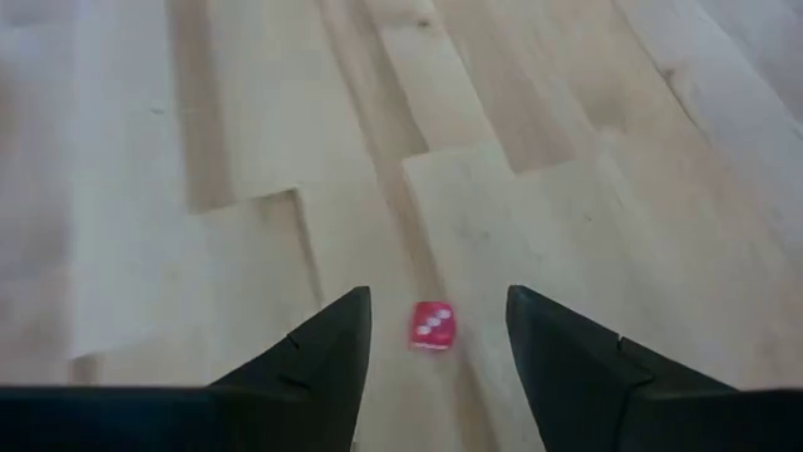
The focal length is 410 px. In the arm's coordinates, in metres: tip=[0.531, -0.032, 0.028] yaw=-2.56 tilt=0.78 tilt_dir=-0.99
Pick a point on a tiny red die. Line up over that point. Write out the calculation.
Tiny red die: at (430, 323)
Going straight down, the gripper lands at: (436, 320)
Gap right in the picture ≈ -0.002 m
Gap up in the picture ≈ -0.001 m
Picture right, in the arm's axes = (cos(yaw), sin(yaw)) = (cos(-2.56), sin(-2.56)) = (-0.836, -0.549)
Picture up, in the arm's axes = (-sin(yaw), cos(yaw)) = (0.549, -0.836)
Move = gap right × picture right + gap up × picture up = -0.002 × (-0.836, -0.549) + (-0.001) × (0.549, -0.836) = (0.001, 0.002) m
Goal = tip + move = (0.531, -0.032) + (0.001, 0.002) = (0.532, -0.030) m
Length of the move = √(0.001² + 0.002²) = 0.002 m
Already lined up (within 0.02 m)? 0.002 < 0.02, so yes
